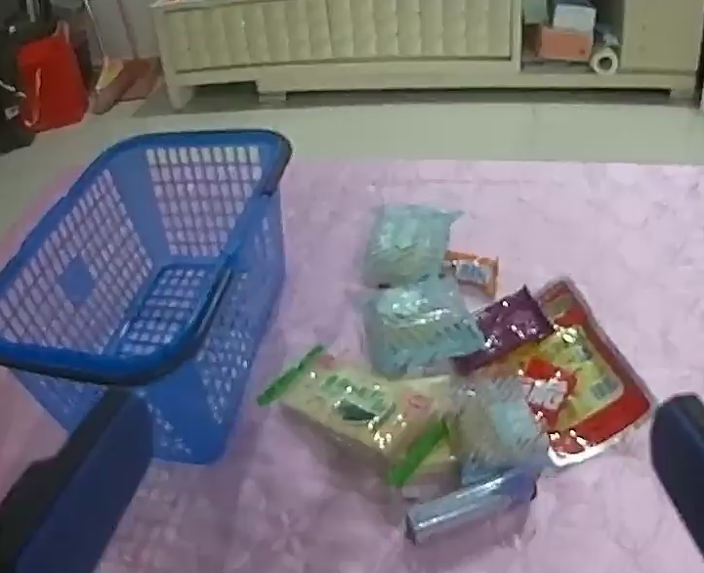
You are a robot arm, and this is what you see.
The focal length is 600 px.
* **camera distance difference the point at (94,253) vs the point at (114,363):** 6.9in
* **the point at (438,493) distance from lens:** 14.3in
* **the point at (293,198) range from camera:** 24.9in
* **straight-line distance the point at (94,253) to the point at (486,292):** 13.1in
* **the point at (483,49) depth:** 64.3in
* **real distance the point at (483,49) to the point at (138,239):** 55.3in
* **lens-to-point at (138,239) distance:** 21.1in
